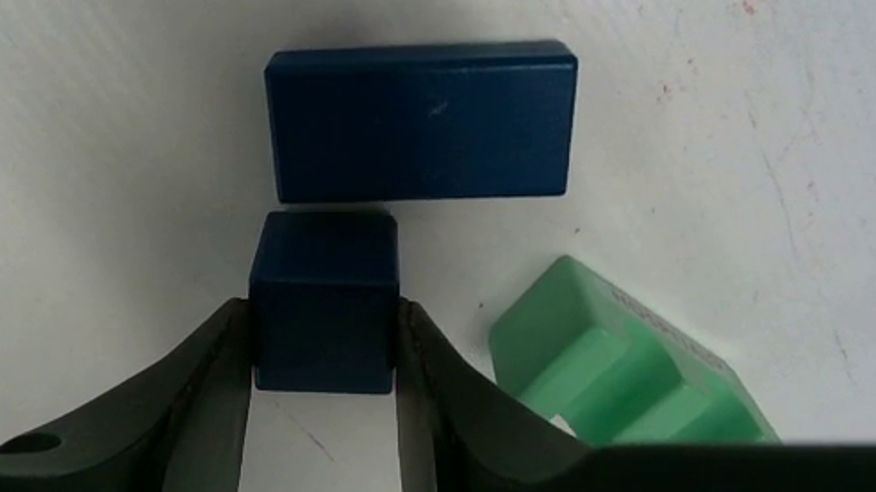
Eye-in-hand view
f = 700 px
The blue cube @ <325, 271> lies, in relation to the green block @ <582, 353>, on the left side of it in the image.
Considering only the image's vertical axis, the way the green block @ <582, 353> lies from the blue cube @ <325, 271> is down.
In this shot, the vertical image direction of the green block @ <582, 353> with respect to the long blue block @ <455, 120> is down.
